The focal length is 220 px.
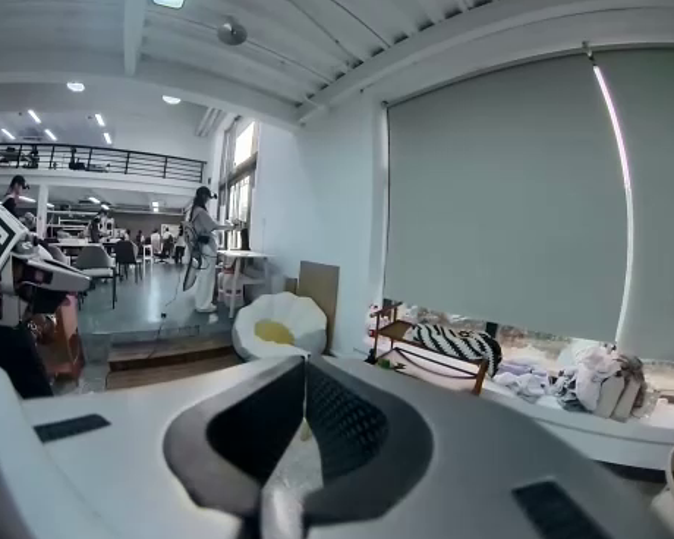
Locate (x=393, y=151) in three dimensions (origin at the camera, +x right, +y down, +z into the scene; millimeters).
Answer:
(524, -1044, 1824)

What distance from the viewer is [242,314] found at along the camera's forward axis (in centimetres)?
204.6

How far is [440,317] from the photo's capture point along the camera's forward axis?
204.2cm

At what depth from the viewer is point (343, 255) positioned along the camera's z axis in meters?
2.050

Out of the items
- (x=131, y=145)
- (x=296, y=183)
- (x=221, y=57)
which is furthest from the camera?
(x=131, y=145)

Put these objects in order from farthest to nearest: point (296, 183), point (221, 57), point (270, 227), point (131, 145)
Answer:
point (131, 145), point (270, 227), point (296, 183), point (221, 57)

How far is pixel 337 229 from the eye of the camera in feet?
6.874

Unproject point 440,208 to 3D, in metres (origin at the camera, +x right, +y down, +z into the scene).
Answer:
(0.787, -0.446, 1.588)

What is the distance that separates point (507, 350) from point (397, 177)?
5.261 ft

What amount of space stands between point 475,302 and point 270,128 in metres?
3.461

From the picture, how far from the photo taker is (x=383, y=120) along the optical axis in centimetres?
179.9

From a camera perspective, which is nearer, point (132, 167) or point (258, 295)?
point (258, 295)

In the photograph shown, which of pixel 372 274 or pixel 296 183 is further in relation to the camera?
pixel 296 183

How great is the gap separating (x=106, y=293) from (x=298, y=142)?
11.217 feet

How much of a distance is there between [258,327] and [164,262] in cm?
362.2

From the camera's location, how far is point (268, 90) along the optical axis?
191.5 centimetres

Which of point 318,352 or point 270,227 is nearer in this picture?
point 318,352

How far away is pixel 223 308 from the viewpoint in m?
2.619

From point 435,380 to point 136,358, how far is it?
222.4cm

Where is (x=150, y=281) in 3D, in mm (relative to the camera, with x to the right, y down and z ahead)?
(-3213, 277, 3097)

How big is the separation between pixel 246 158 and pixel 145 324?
3.676 metres

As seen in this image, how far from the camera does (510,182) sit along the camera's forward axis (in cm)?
121.6

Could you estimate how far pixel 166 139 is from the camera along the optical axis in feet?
13.741
